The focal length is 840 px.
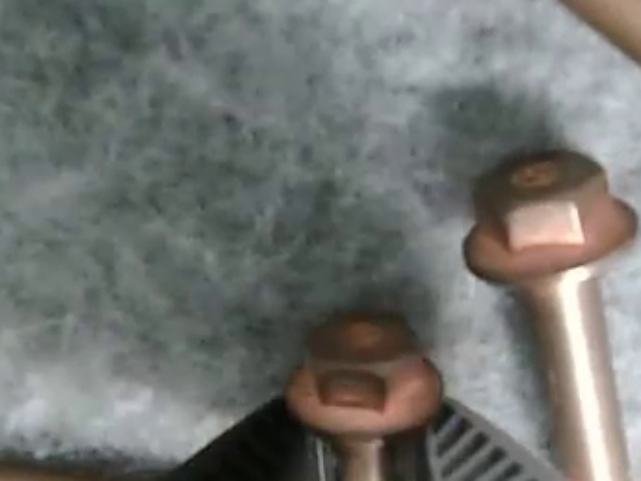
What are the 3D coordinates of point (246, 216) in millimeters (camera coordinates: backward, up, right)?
(-114, 3, -10)

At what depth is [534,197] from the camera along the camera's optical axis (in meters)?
0.099

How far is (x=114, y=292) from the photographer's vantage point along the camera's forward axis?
119mm

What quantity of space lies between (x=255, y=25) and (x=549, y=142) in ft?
0.131

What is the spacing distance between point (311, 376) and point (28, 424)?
1.89 inches

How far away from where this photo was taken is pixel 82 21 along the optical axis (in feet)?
0.348

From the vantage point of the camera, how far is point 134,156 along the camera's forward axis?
0.112 m

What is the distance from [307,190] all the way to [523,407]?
1.80 inches

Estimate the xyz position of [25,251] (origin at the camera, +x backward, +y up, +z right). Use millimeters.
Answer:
(-117, -2, -40)

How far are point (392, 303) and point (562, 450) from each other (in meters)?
0.033

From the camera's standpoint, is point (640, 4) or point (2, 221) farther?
point (2, 221)

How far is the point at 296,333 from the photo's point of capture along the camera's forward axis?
120 mm

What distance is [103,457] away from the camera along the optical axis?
12.9 cm

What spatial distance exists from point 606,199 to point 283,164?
0.135ft

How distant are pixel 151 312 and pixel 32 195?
0.072 ft

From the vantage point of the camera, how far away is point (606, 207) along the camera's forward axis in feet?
0.327

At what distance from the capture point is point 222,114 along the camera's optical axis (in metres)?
0.109

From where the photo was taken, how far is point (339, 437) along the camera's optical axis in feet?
0.357

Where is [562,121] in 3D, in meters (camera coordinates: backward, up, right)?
(-0.107, 0.015, 0.031)
